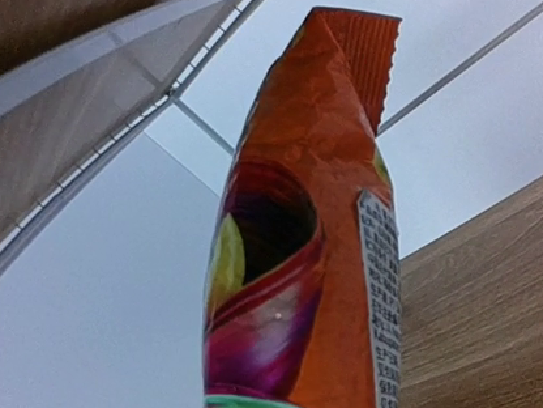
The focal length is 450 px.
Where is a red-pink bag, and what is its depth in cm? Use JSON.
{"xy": [303, 307], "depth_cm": 6.5}
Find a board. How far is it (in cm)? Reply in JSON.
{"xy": [505, 374], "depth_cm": 14.2}
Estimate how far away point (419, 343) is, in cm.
19.6
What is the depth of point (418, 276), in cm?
23.4
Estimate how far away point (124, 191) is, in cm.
59.5
